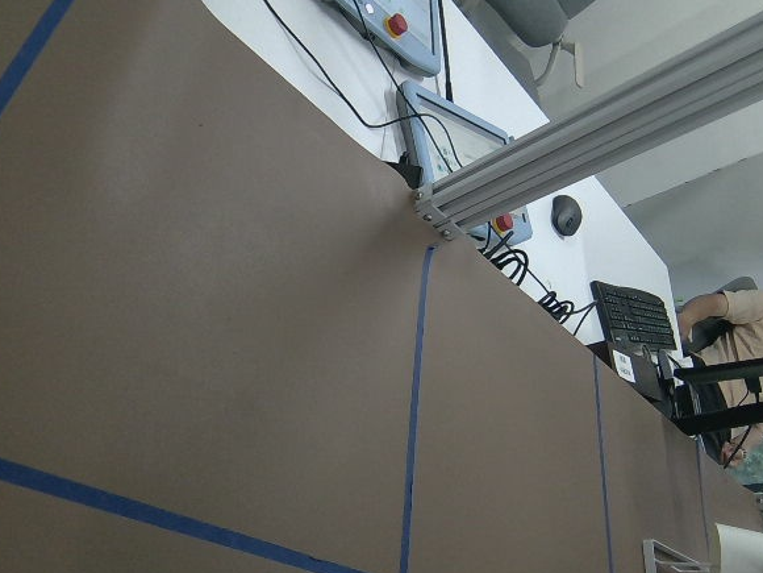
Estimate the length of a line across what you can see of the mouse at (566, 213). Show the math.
Actual size ≈ 8.6 cm
Edges: (566, 195), (566, 235)
Size in the image = 235 − 195 = 40 px
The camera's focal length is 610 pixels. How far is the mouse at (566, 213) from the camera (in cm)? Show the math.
Distance from the camera = focal length × actual size ÷ size in the image = 610 × 8.6 ÷ 40 = 131.2 cm
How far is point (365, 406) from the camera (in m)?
0.518
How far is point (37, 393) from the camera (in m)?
0.332
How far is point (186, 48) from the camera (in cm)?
48.8
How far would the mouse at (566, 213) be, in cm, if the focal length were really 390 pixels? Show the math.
Distance from the camera = focal length × actual size ÷ size in the image = 390 × 8.6 ÷ 40 = 83.8 cm
